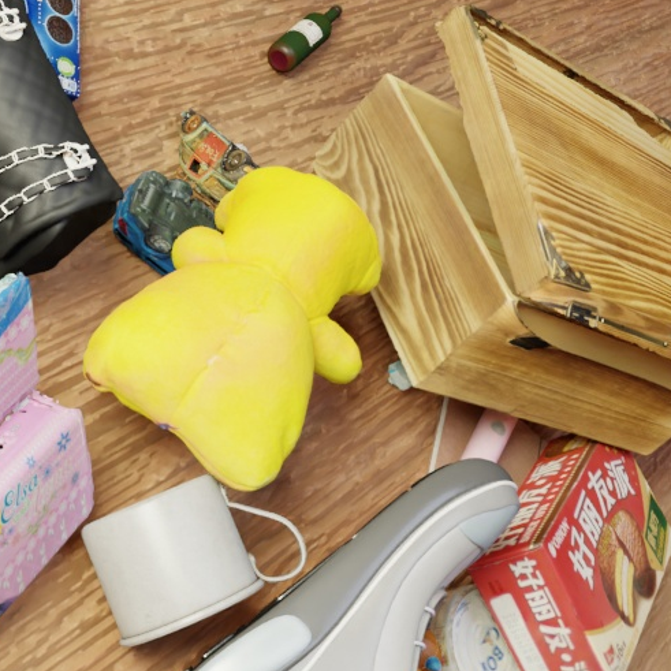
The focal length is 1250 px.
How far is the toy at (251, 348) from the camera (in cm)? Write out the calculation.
Endpoints: (349, 195), (163, 428)
Physical span ≈ 17.0 cm
Apparent span = √((349 − 163)² + (428 − 195)²) = 298 px
Depth = focal length × physical span / apparent span = 1250 × 17.0 / 298 = 71.3 cm
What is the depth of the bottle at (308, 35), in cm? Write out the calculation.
Endpoints: (271, 68), (340, 6)
Physical span ≈ 7.2 cm
Apparent span = √((340 − 271)² + (68 − 6)²) = 93 px
Depth = focal length × physical span / apparent span = 1250 × 7.2 / 93 = 96.8 cm
